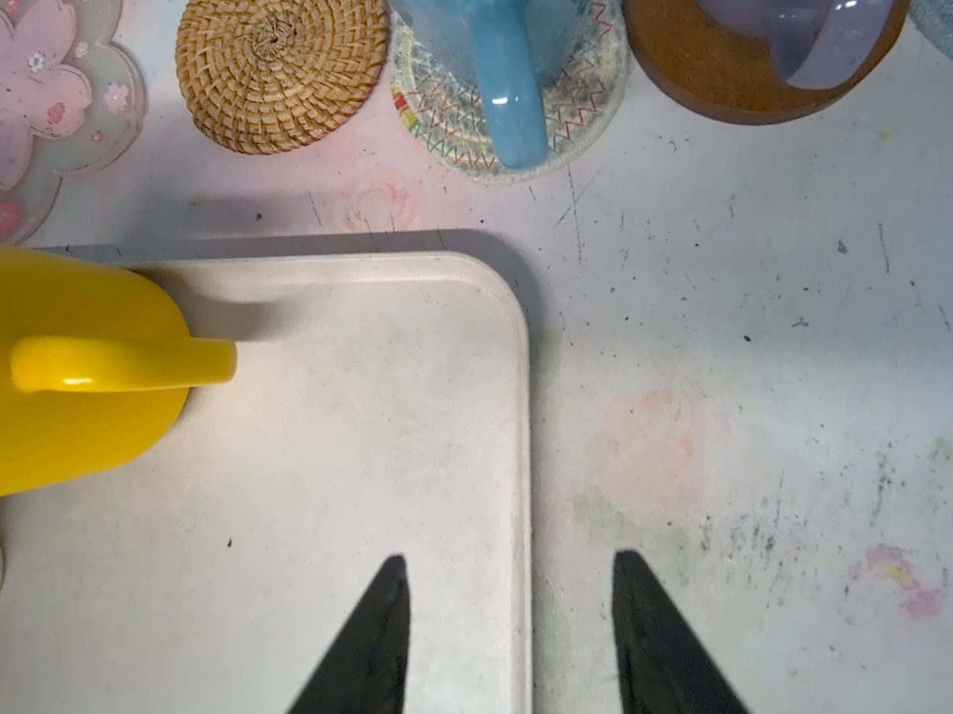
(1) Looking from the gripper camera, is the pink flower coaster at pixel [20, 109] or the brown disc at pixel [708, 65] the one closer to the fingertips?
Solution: The brown disc
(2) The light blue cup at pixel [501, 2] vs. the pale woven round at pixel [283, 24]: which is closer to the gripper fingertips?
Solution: The light blue cup
